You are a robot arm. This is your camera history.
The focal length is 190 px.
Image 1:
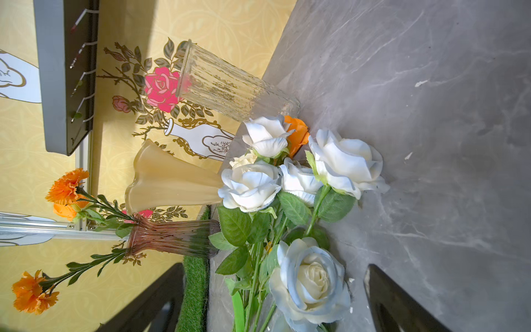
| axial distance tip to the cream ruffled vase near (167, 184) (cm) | 24.9 |
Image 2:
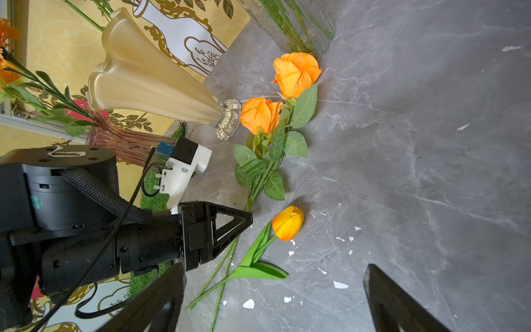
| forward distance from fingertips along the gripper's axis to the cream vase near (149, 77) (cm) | 24.2 |
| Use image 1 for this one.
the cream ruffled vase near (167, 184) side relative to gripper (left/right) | left |
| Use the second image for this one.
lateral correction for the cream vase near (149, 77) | left |
